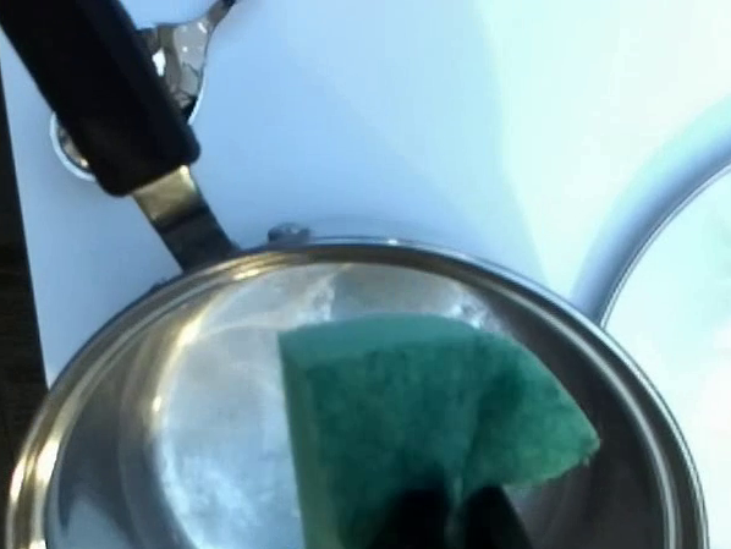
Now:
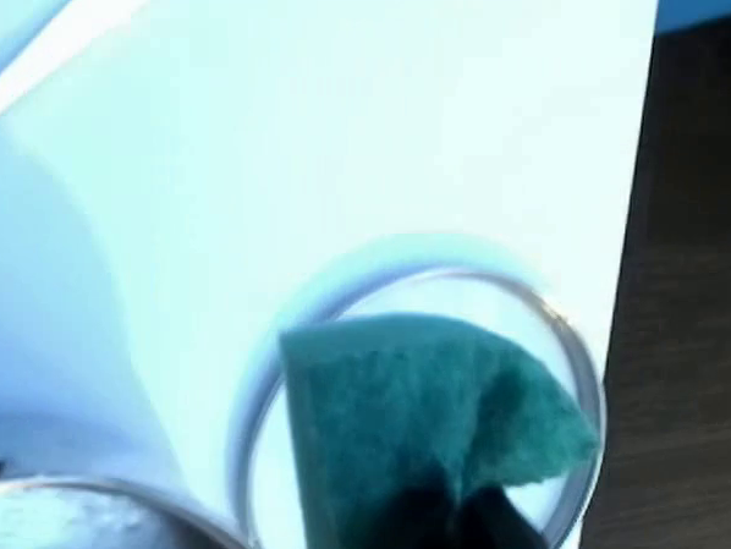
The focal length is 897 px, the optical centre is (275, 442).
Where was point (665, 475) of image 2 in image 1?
out of view
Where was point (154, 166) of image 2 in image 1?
out of view
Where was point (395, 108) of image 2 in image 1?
out of view
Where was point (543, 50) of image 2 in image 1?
out of view
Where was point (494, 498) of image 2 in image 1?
on the gripper
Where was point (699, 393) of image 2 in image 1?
out of view
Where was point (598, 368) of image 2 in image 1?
out of view
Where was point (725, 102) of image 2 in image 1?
out of view
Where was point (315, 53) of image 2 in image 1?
out of view
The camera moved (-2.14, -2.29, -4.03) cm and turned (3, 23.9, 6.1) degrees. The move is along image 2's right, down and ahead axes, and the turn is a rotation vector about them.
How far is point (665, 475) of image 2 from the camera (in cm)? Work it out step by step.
Match in image 1: out of view, so can't triangulate
Depth ≈ 131.6 cm
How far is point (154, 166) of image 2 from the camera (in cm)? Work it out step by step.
Match in image 1: out of view, so can't triangulate
Depth ≈ 30.9 cm
